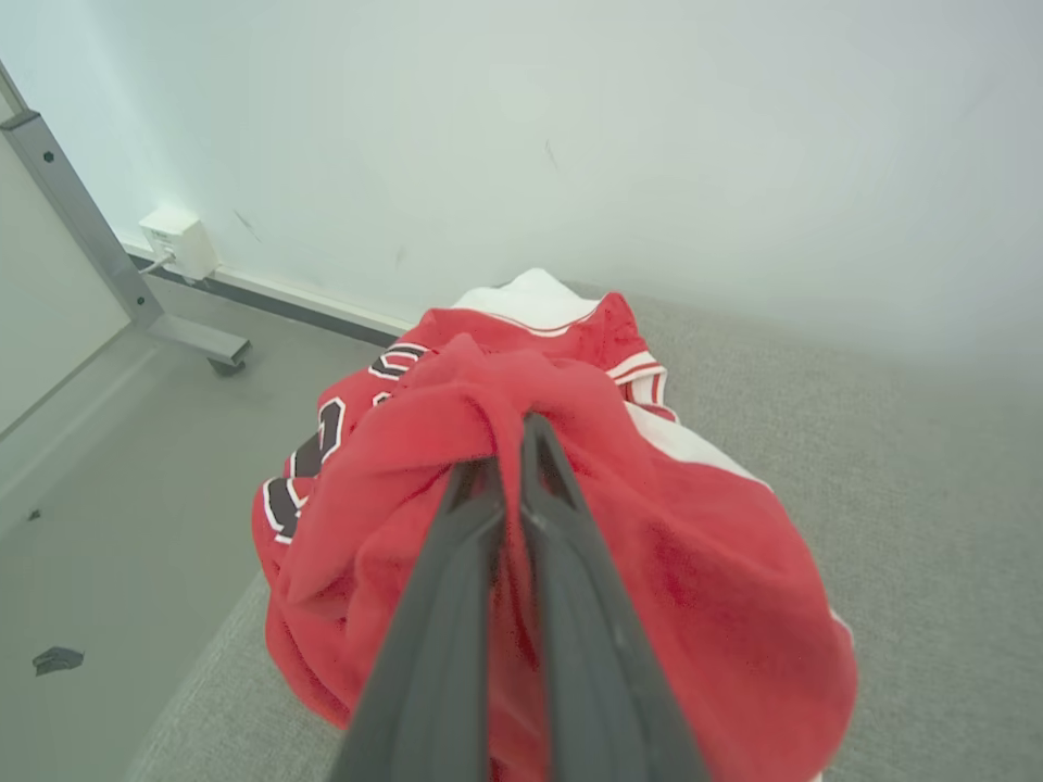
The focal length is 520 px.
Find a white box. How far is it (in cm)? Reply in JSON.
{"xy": [176, 240], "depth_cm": 75.3}
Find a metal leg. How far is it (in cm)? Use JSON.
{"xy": [87, 229], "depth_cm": 66.1}
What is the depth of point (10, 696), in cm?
54.0
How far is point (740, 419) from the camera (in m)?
0.30
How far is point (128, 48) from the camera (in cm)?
58.0
